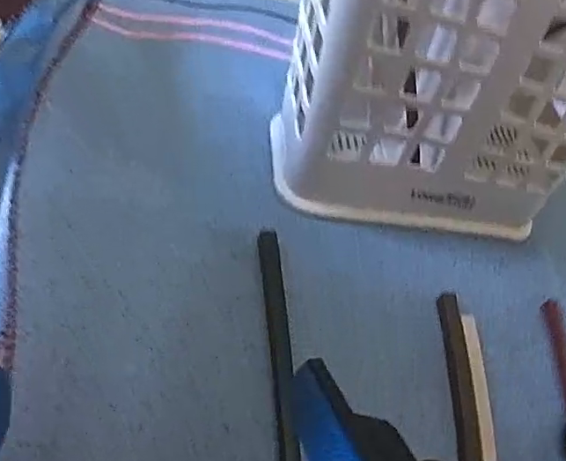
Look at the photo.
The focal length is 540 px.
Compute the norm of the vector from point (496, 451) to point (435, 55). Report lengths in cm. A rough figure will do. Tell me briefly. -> About 14 centimeters.
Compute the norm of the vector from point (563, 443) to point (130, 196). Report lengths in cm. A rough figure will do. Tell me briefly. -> About 20 centimeters.
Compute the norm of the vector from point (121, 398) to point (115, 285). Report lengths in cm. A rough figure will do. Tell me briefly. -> About 4 centimeters.
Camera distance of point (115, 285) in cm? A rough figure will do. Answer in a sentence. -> The camera is 18 centimeters from point (115, 285).
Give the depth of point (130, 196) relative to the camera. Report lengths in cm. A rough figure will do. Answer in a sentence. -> That's 20 centimeters.
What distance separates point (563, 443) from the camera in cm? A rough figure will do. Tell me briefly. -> 19 centimeters.
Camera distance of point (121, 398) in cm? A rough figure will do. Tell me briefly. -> Estimated at 16 centimeters.
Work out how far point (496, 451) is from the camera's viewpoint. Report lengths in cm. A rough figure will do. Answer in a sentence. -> Its depth is about 18 centimeters.
